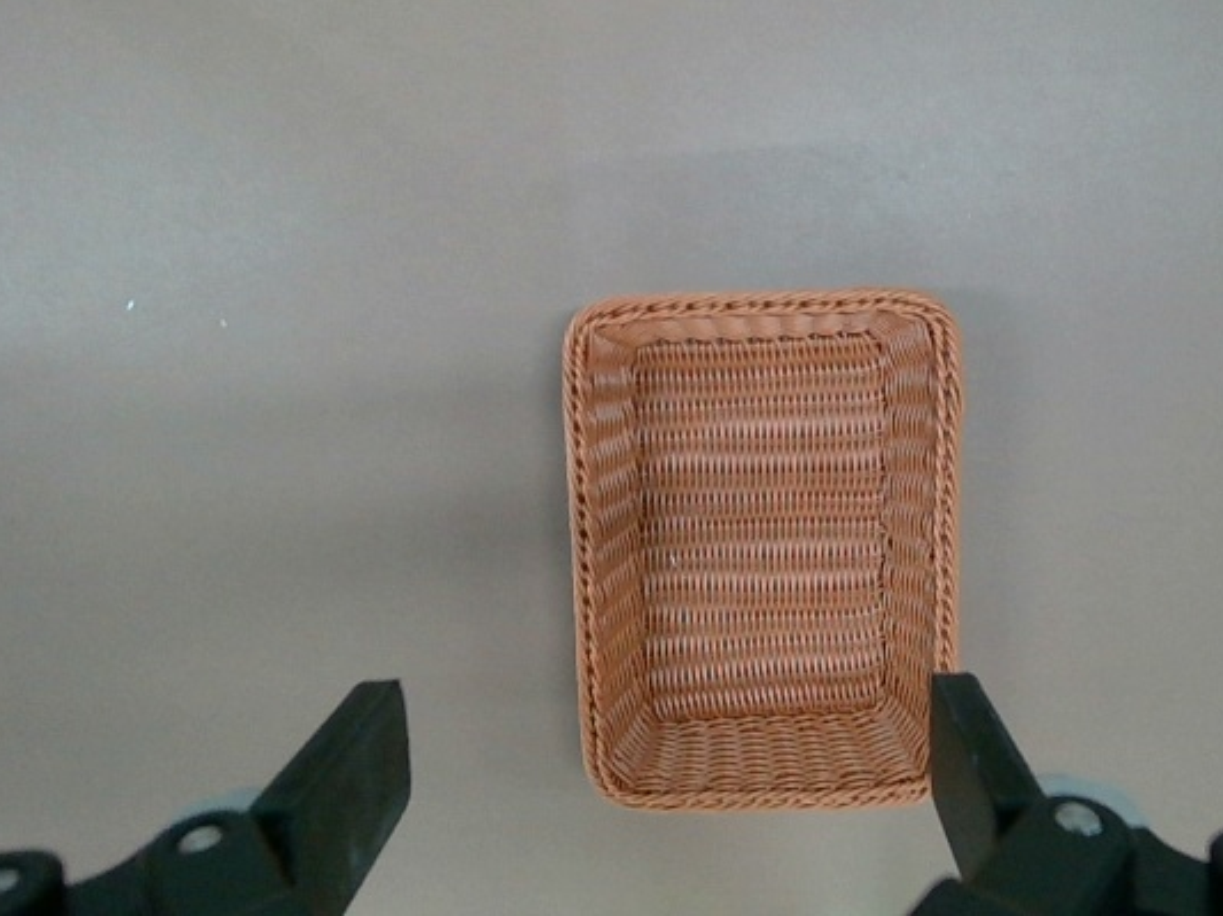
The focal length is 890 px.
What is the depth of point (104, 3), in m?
0.577
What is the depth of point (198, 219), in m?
0.594
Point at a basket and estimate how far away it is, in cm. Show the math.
Position in the image: (760, 444)
Edges: (759, 295), (775, 807)
Apparent span = √((775 - 759)² + (807 - 295)²) = 512 px
True span ≈ 33.5 cm
Distance from the camera = focal length · true span / apparent span = 890 · 33.5 / 512 = 58.2 cm
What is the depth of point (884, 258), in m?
0.587
